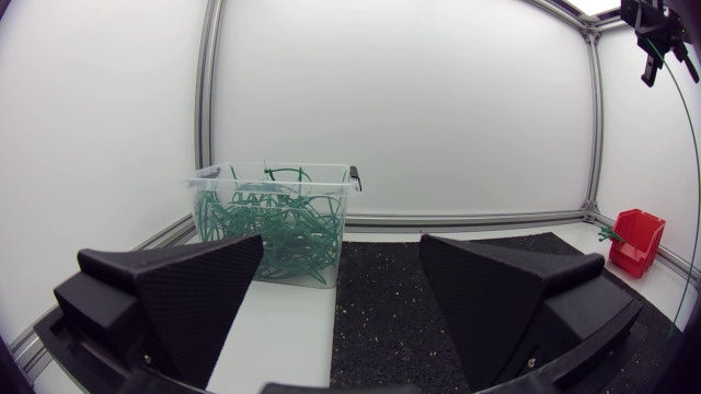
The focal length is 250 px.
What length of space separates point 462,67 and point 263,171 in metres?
0.566

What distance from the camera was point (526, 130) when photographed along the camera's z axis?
0.587m

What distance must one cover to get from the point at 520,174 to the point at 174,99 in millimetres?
962

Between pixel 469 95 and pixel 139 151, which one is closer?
pixel 139 151

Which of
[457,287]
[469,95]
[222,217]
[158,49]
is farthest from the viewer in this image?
[469,95]

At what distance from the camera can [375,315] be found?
290mm

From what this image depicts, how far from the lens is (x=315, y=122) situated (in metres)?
0.604

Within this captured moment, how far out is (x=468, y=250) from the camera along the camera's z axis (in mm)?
73

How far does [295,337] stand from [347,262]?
0.636 feet

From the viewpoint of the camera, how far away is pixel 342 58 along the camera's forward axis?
0.570m

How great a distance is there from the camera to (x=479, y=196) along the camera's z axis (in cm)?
63.0

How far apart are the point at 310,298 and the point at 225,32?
68.9cm

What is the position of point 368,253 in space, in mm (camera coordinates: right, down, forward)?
(55, 146, 468)

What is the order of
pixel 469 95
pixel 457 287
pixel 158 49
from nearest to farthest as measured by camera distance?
pixel 457 287 → pixel 158 49 → pixel 469 95

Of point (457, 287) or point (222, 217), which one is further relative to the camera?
point (222, 217)

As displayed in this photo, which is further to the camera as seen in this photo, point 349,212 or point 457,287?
point 349,212

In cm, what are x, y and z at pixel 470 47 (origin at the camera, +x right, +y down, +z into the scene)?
(35.9, -36.1, 54.8)

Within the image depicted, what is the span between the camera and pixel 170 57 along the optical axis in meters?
0.415

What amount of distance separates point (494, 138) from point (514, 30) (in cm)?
36.8

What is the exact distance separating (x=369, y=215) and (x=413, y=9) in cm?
56.7

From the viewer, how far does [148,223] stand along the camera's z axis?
1.296 ft

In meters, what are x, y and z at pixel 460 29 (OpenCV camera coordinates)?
(0.332, -0.413, 0.538)

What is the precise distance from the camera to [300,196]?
319 millimetres
